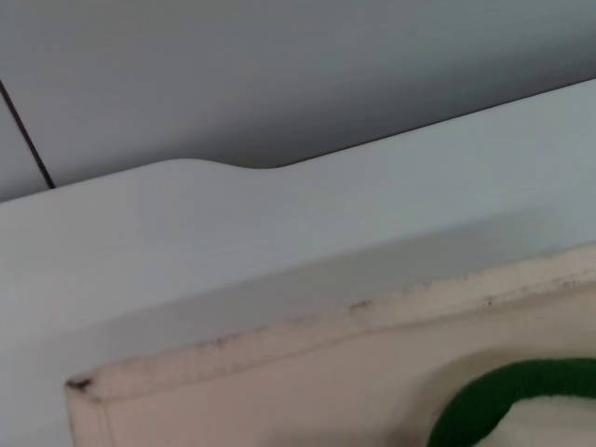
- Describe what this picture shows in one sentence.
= A close-up of a cream fabric item with scuffed, stitched edges and a thick green cord-like loop, lying against a smooth white surface with grey panels beyond it.
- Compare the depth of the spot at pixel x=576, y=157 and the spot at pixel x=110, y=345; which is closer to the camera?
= spot at pixel x=110, y=345
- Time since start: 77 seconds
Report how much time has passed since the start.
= 77 seconds
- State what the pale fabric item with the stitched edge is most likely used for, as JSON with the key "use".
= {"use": "carrying things"}
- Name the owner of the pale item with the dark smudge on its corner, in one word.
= Unknown
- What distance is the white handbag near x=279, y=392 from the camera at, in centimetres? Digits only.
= 20.8
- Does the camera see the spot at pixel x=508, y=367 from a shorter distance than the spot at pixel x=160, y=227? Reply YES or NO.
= YES.
